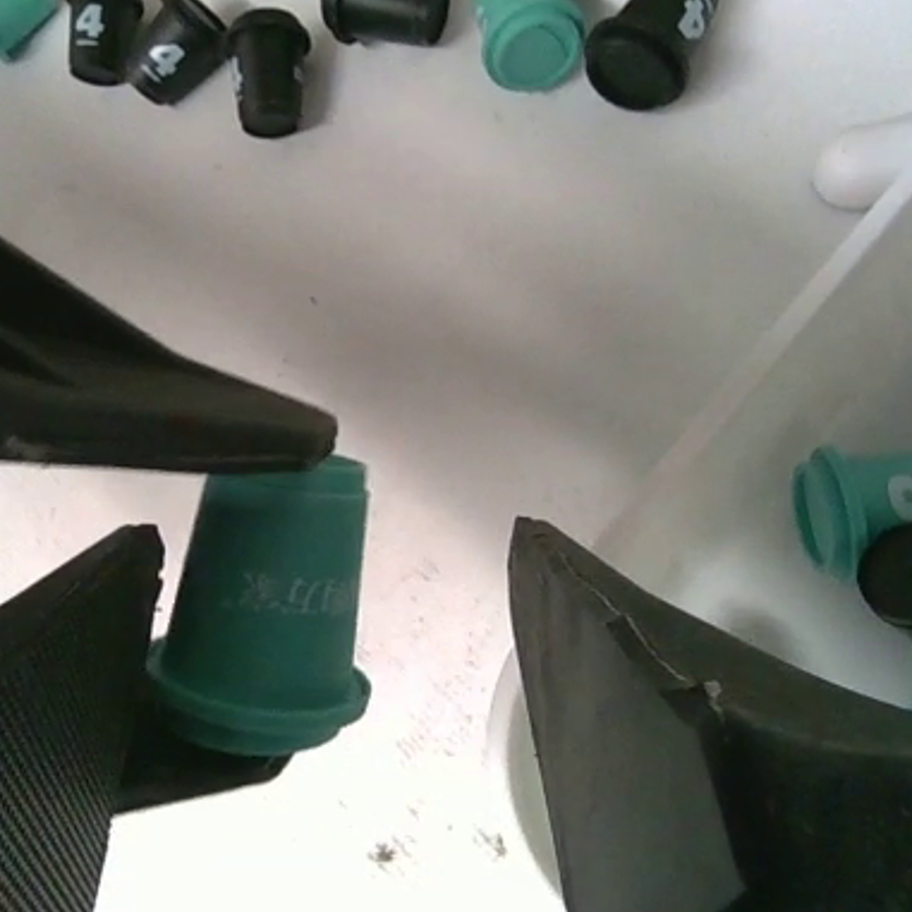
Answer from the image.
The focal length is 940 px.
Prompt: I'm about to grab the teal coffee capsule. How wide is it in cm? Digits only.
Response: 2.7

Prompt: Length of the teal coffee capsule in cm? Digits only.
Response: 4.0

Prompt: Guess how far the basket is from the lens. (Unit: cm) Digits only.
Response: 26.2

